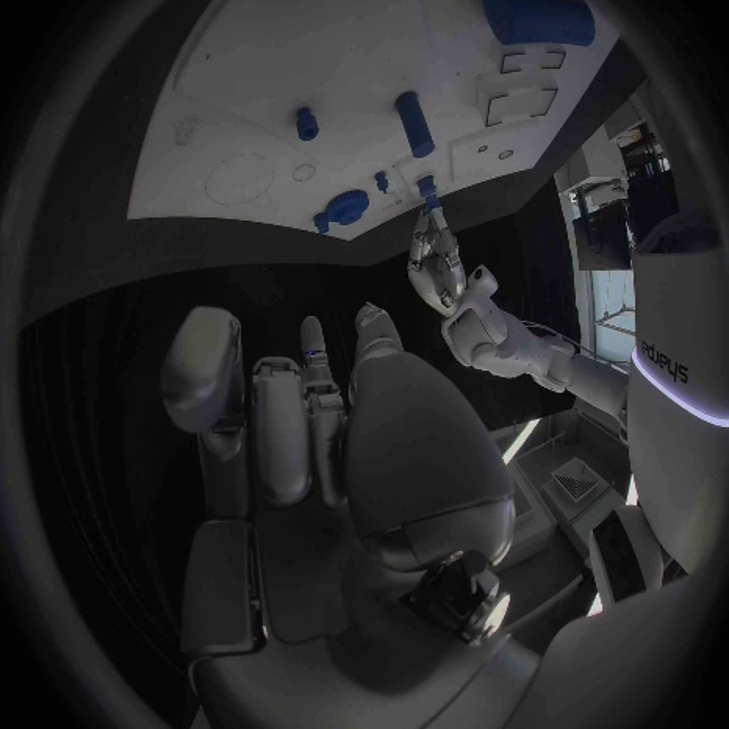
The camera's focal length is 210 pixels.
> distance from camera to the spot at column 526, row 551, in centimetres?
146.6 centimetres
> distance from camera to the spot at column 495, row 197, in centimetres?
38.5 centimetres
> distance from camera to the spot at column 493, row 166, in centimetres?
22.6 centimetres
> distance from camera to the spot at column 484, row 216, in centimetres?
53.4 centimetres
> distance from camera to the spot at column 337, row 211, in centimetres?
24.9 centimetres
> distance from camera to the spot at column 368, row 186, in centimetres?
23.9 centimetres
